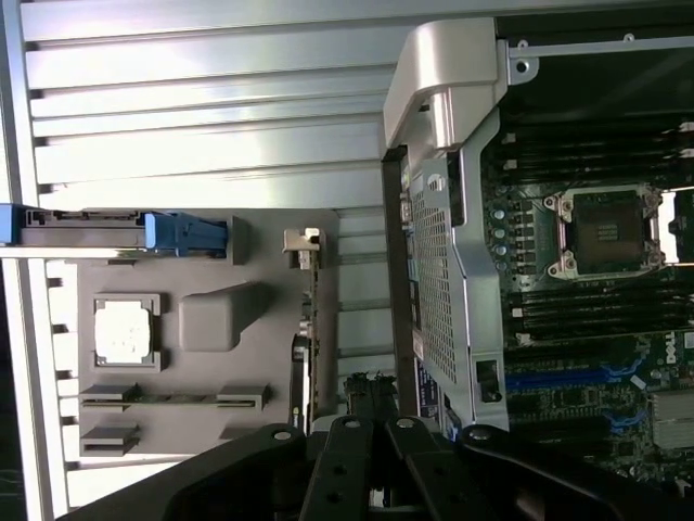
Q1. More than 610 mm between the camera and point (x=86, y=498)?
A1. No

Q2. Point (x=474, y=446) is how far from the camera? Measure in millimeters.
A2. Around 98 mm.

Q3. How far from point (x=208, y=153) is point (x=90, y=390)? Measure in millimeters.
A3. roughly 217 mm

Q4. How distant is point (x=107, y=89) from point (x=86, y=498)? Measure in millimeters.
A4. Close to 356 mm.

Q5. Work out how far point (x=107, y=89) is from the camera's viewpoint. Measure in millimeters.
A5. It's about 360 mm away.

